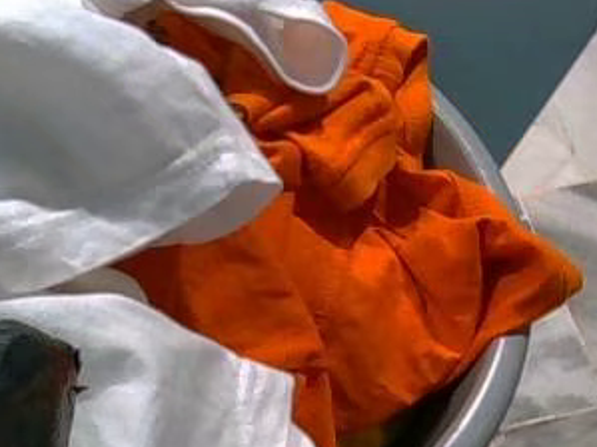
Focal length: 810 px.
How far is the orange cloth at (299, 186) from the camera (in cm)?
30.0
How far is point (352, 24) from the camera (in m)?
0.371
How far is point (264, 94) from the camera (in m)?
0.306
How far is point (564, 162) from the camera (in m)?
1.171
